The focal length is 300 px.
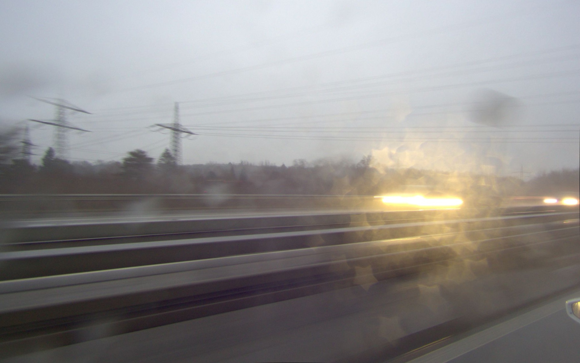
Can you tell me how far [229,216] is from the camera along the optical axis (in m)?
4.06

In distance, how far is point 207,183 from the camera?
20350 millimetres

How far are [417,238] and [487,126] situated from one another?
247 centimetres

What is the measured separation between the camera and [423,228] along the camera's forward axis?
433 cm

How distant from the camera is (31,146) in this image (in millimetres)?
30743

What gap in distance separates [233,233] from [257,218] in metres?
0.38

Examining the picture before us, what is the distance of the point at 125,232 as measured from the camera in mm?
3426

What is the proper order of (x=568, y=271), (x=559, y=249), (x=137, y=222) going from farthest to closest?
(x=559, y=249), (x=568, y=271), (x=137, y=222)

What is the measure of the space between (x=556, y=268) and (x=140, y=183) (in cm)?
1938

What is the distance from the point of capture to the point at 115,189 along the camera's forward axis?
17.6 metres

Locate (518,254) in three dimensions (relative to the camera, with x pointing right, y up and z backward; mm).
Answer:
(4669, -1402, -6135)

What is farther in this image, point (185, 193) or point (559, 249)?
point (185, 193)

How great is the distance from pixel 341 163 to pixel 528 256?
24.2 meters

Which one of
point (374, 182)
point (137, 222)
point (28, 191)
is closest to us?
point (137, 222)

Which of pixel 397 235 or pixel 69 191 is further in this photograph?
pixel 69 191

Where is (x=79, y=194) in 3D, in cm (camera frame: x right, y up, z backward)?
(-1005, -51, -1408)

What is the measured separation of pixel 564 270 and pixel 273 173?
24.6 metres

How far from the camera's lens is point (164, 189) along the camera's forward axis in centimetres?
1920

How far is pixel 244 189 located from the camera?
2137 centimetres

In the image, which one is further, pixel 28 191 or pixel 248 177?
pixel 248 177

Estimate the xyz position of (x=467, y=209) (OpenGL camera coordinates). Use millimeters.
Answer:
(4192, -593, -7098)

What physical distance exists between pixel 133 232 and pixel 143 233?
13 centimetres

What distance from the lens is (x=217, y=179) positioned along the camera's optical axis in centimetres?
2037
